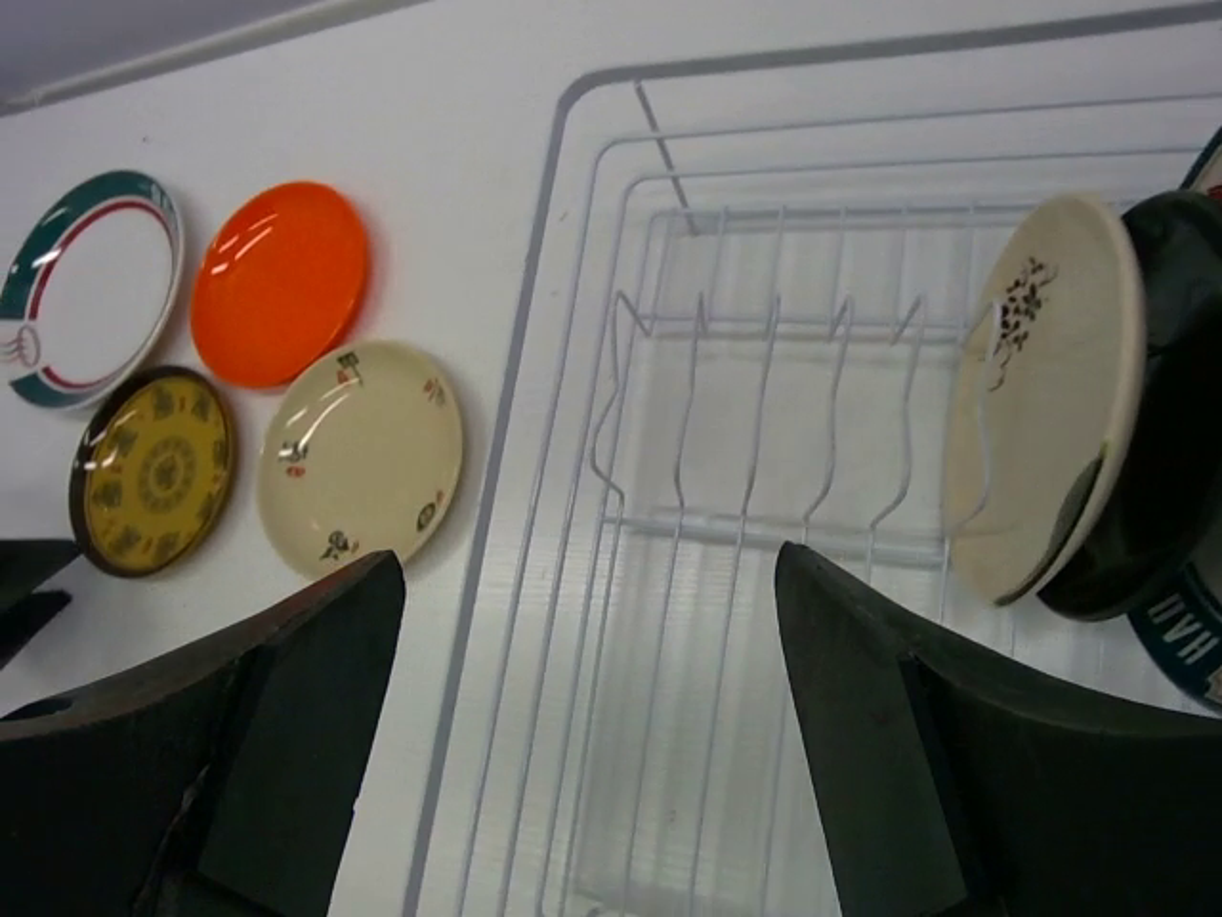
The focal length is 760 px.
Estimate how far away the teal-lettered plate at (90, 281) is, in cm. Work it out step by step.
Physical size: about 19.6 cm
Edge pixels: (26, 400), (154, 181)
Size in pixels = sqrt((154 - 26)^2 + (400 - 181)^2) = 254 px
Distance = focal length * physical size / size in pixels = 760 * 19.6 / 254 = 58.6 cm
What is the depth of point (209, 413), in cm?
52.3
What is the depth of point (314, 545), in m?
0.465
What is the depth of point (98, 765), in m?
0.063
